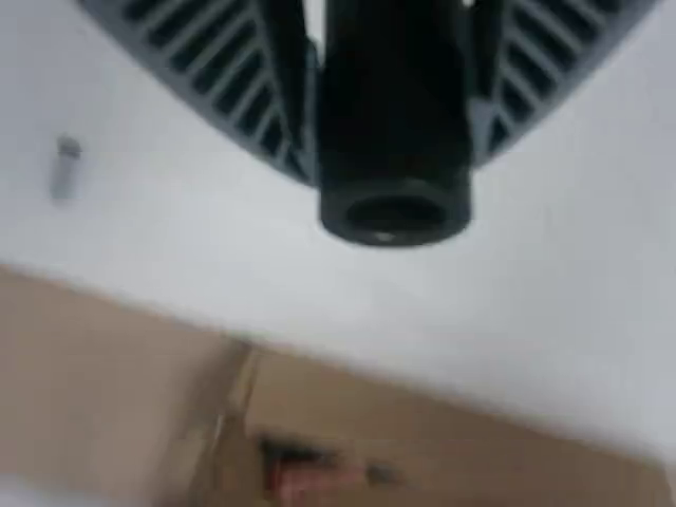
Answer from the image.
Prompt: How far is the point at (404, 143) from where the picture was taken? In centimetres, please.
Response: Approximately 7.5 cm.

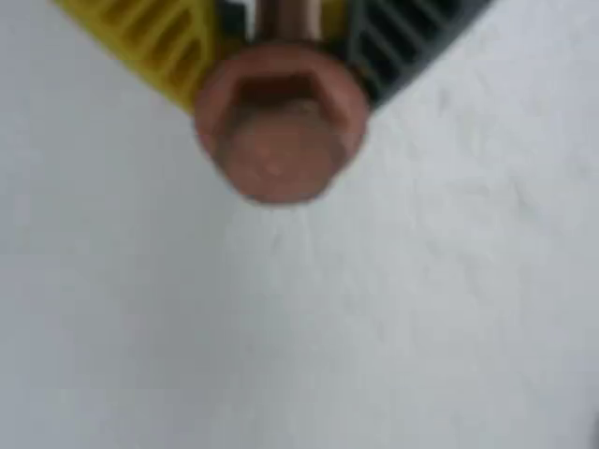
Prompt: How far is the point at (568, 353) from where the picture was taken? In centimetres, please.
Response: Approximately 22.6 cm.

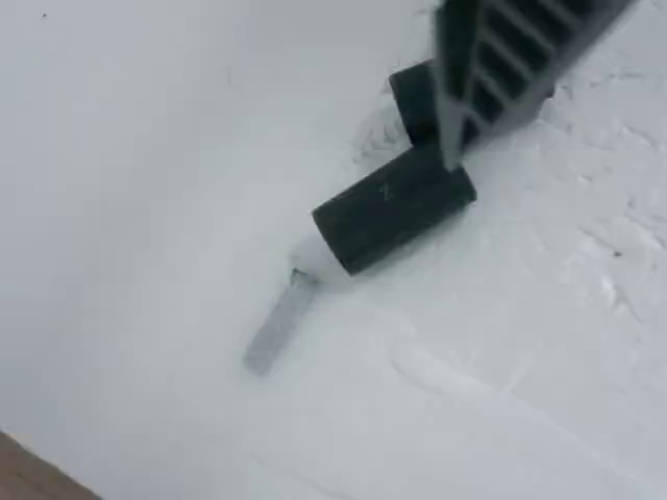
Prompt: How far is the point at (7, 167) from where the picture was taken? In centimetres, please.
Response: Approximately 17.4 cm.

